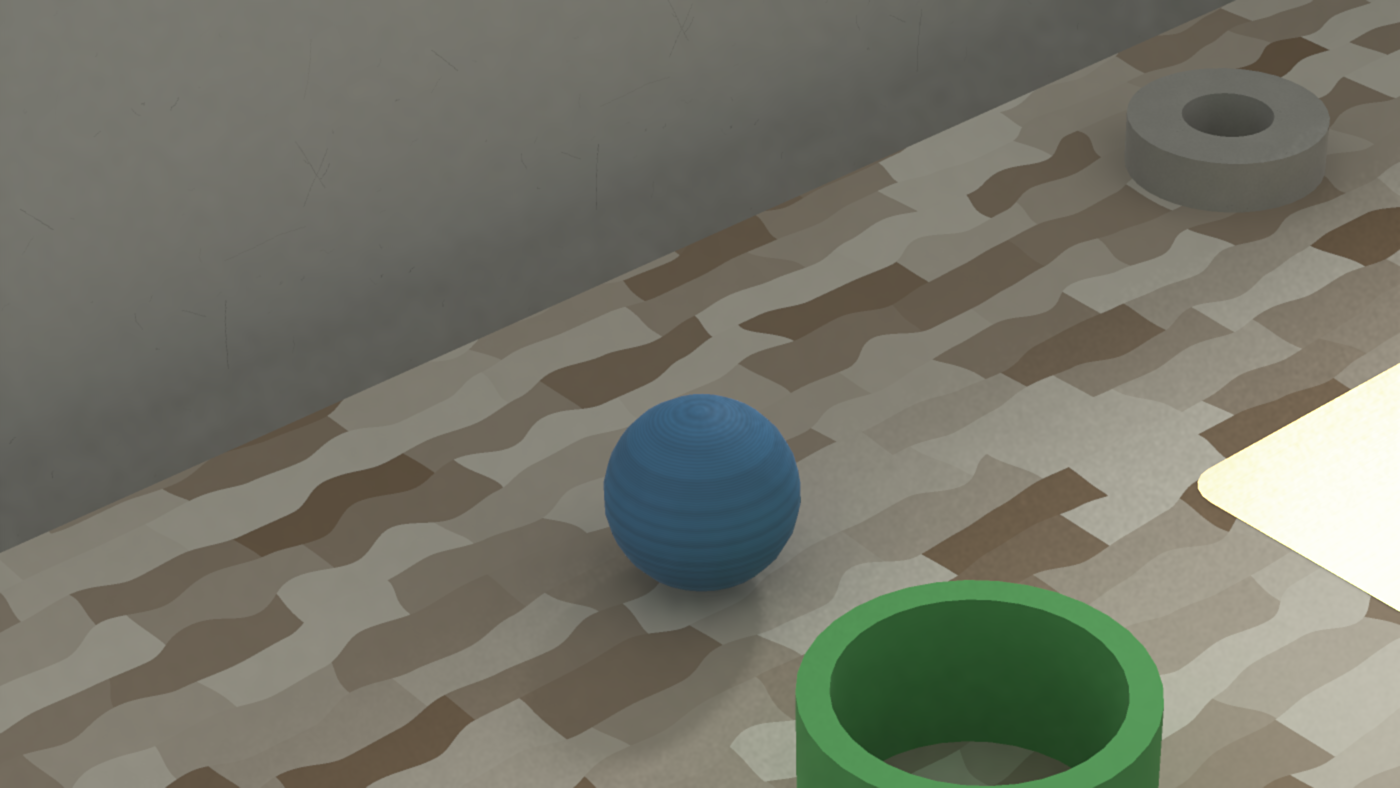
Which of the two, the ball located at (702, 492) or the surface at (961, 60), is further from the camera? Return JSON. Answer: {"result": "surface at (961, 60)"}
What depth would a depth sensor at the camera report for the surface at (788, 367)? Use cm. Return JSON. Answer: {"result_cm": 105.5}
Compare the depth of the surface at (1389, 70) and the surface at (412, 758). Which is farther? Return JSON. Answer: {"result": "surface at (1389, 70)"}
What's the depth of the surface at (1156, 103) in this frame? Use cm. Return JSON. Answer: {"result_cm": 115.7}
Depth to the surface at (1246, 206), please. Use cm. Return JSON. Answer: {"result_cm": 112.8}
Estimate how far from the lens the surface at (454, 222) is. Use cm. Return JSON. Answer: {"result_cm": 113.1}
